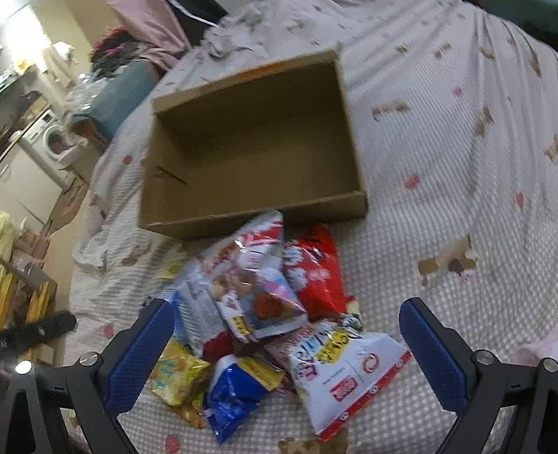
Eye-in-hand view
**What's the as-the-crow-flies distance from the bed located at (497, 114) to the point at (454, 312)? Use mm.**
308 millimeters

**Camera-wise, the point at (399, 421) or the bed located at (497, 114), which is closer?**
the point at (399, 421)

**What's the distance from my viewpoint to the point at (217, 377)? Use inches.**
8.2 inches

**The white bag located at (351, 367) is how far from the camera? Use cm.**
18.0 centimeters

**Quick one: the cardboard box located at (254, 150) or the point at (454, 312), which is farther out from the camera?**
the cardboard box located at (254, 150)

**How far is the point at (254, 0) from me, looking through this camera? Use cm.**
116.8 centimeters

